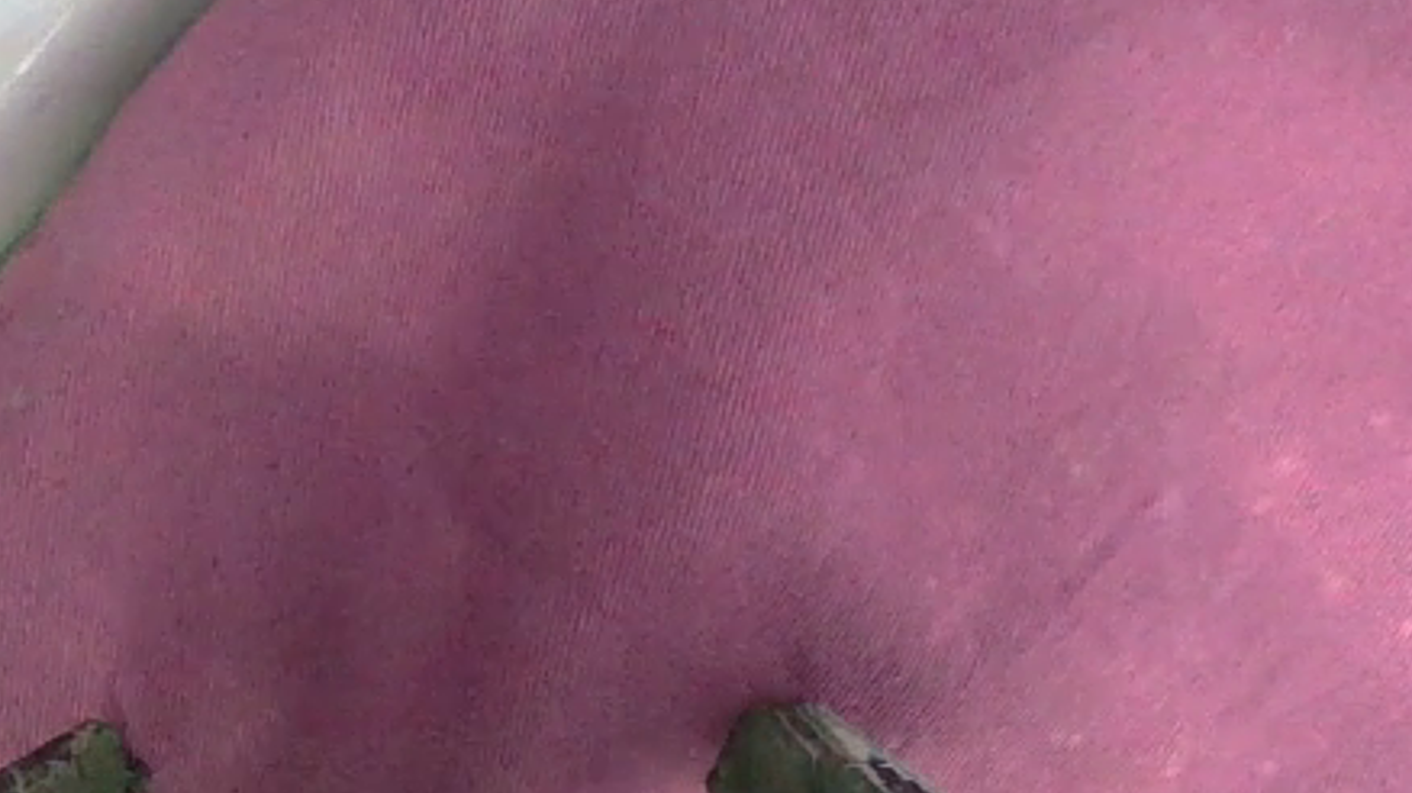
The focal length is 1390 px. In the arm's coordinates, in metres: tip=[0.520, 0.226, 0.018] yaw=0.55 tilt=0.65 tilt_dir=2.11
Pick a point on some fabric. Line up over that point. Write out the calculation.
Fabric: at (978, 230)
Where the gripper would land: (457, 725)
Offset right in the picture ≈ 0.053 m
Offset up in the picture ≈ 0.053 m
Picture right, in the arm's axes = (cos(yaw), sin(yaw)) = (cos(0.55), sin(0.55)) = (0.853, 0.523)
Picture up, in the arm's axes = (-sin(yaw), cos(yaw)) = (-0.523, 0.853)
Move = offset right * picture right + offset up * picture up = 0.053 * (0.853, 0.523) + 0.053 * (-0.523, 0.853) = (0.017, 0.073) m
Target = tip + move = (0.520, 0.226) + (0.017, 0.073) = (0.537, 0.299) m
Distance to move = sqrt(0.017^2 + 0.073^2) = 0.075 m
Lined up before moving (within 0.02 m)? 0.075 >= 0.02, so no
